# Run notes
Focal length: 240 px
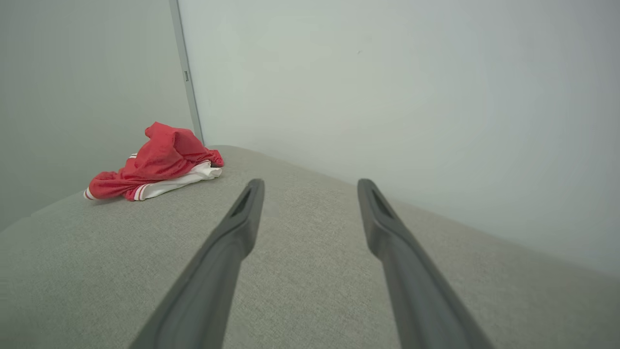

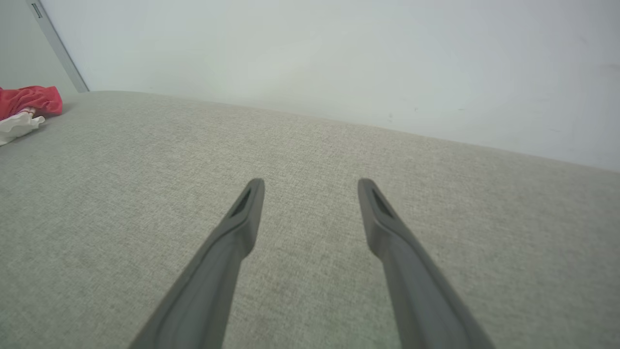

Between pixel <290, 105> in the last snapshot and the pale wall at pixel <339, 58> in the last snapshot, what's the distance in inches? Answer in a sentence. From pixel <290, 105> in the last snapshot to the pale wall at pixel <339, 58> in the last snapshot it is 6 inches.
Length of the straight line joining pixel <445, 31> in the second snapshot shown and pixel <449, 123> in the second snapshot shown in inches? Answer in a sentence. The actual distance between pixel <445, 31> in the second snapshot shown and pixel <449, 123> in the second snapshot shown is close to 6 inches.
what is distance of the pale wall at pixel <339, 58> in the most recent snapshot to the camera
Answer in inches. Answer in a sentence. The camera depth at the pale wall at pixel <339, 58> in the most recent snapshot is 16 inches.
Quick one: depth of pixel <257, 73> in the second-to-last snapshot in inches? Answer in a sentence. The distance from the camera to pixel <257, 73> in the second-to-last snapshot is 29 inches.
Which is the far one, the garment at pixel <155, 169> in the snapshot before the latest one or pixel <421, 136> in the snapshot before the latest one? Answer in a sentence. Of the garment at pixel <155, 169> in the snapshot before the latest one and pixel <421, 136> in the snapshot before the latest one, the one with the larger depth is pixel <421, 136> in the snapshot before the latest one.
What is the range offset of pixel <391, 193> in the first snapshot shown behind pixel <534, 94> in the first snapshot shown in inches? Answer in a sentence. Along the optical axis, pixel <391, 193> in the first snapshot shown lies beyond pixel <534, 94> in the first snapshot shown by 9 inches.
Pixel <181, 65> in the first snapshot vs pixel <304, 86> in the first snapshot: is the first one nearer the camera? no
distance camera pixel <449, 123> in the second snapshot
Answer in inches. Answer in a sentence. In camera coordinates, pixel <449, 123> in the second snapshot has a depth of 16 inches.
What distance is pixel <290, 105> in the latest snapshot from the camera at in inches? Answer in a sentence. The camera depth at pixel <290, 105> in the latest snapshot is 20 inches.
